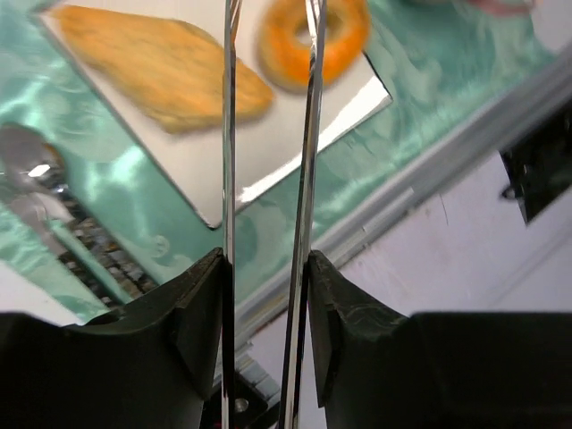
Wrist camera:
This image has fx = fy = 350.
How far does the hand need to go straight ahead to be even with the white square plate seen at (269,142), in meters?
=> 0.181 m
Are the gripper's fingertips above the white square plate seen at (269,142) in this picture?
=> No
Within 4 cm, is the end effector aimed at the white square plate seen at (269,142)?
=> No
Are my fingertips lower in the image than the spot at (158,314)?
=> No
